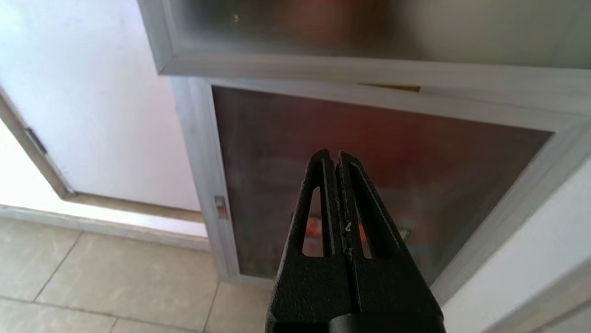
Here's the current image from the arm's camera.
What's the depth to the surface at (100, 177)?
112.1 cm
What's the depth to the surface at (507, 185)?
57.3 cm
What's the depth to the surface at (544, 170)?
53.0 cm
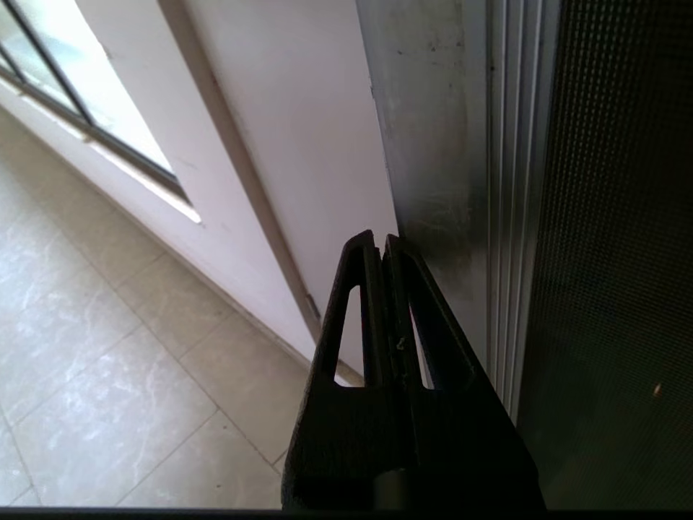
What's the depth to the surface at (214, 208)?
114.3 cm
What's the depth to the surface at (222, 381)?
161.6 cm
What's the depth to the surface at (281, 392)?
153.2 cm
